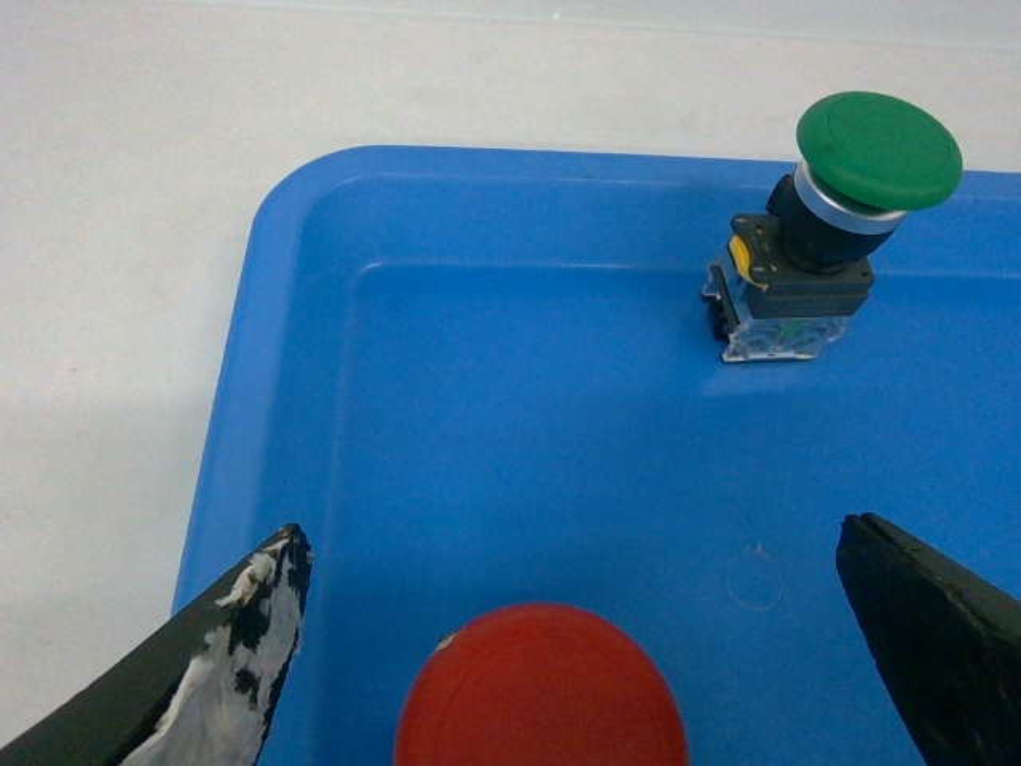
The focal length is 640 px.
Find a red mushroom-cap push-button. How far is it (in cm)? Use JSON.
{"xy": [540, 688], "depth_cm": 7.9}
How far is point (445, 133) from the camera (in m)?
0.247
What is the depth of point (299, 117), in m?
0.244
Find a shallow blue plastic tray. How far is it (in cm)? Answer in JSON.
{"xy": [480, 399], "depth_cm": 18.5}
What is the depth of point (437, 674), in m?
0.079
